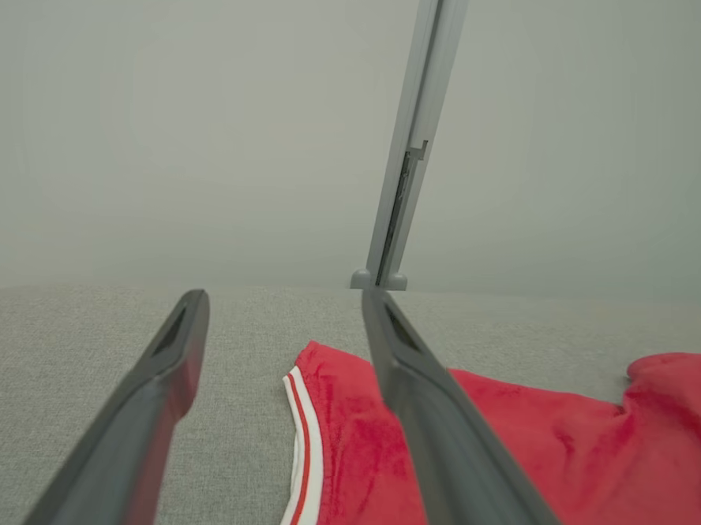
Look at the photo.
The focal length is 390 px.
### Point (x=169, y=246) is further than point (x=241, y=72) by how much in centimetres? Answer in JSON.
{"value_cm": 9.7}

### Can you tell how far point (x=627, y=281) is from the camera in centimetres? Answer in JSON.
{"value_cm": 94.3}

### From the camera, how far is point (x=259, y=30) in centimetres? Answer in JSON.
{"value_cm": 58.8}

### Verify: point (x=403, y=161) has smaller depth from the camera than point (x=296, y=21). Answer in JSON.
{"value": false}

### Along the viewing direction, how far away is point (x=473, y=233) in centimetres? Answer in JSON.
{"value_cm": 81.8}

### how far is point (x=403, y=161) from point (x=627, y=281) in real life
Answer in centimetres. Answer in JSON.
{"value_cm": 60.5}

